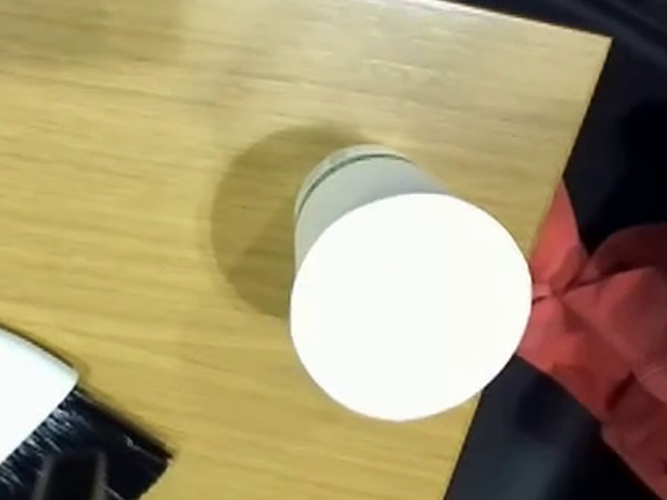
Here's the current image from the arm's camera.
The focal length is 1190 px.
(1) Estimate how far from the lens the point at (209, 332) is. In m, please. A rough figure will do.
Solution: about 0.55 m
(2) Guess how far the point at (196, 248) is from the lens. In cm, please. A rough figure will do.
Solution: about 53 cm
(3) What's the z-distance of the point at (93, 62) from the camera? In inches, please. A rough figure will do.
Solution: about 19 in
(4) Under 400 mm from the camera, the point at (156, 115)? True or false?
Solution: false
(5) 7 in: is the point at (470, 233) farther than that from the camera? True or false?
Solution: true
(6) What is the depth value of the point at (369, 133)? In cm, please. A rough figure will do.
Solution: about 52 cm
